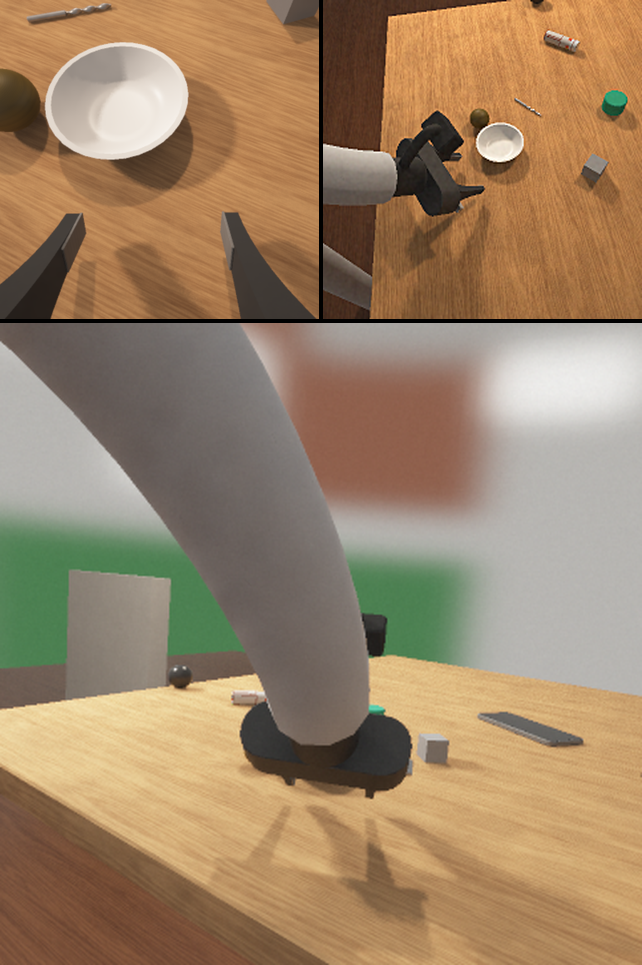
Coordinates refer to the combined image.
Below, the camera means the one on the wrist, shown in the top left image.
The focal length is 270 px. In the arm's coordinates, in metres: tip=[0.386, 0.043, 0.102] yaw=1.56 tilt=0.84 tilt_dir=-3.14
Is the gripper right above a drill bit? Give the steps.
Drill bit: pixel (66, 13)
Spot straight below the gripper: (156, 228)
Offset right in the image ≈ -0.071 m
Offset up in the image ≈ 0.155 m
Image right, in the arm's axes = (cos(yaw), sin(yaw)) = (cos(1.56), sin(1.56)) = (0.011, 1.000)
Image up, in the arm's axes = (-sin(yaw), cos(yaw)) = (-1.000, 0.011)
Move = offset right · image right + offset up · image up = -0.071 · (0.011, 1.000) + 0.155 · (-1.000, 0.011) = (-0.156, -0.069) m
Goal = tip + move = (0.386, 0.043) + (-0.156, -0.069) = (0.230, -0.026) m
Length of the move = √((-0.156)² + (-0.069)²) = 0.171 m
Lined up (within 0.02 m)? 0.171 ≥ 0.02, so no
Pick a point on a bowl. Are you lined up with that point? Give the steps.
Bowl: pixel (116, 100)
Spot straight below the gripper: (156, 228)
Offset right in the image ≈ -0.026 m
Offset up in the image ≈ 0.077 m
Image right, in the arm's axes = (cos(yaw), sin(yaw)) = (cos(1.56), sin(1.56)) = (0.011, 1.000)
Image up, in the arm's axes = (-sin(yaw), cos(yaw)) = (-1.000, 0.011)
Move = offset right · image right + offset up · image up = -0.026 · (0.011, 1.000) + 0.077 · (-1.000, 0.011) = (-0.077, -0.025) m
Goal = tip + move = (0.386, 0.043) + (-0.077, -0.025) = (0.309, 0.018) m
Length of the move = √((-0.077)² + (-0.025)²) = 0.081 m
Lined up (within 0.02 m)? 0.081 ≥ 0.02, so no
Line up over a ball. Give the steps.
Ball: pixel (3, 100)
Spot straight below the gripper: (156, 228)
Offset right in the image ≈ -0.076 m
Offset up in the image ≈ 0.058 m
Image right, in the arm's axes = (cos(yaw), sin(yaw)) = (cos(1.56), sin(1.56)) = (0.011, 1.000)
Image up, in the arm's axes = (-sin(yaw), cos(yaw)) = (-1.000, 0.011)
Move = offset right · image right + offset up · image up = -0.076 · (0.011, 1.000) + 0.058 · (-1.000, 0.011) = (-0.059, -0.075) m
Goal = tip + move = (0.386, 0.043) + (-0.059, -0.075) = (0.327, -0.032) m
Length of the move = √((-0.059)² + (-0.075)²) = 0.095 m
Lined up before moving (within 0.02 m)? 0.095 ≥ 0.02, so no
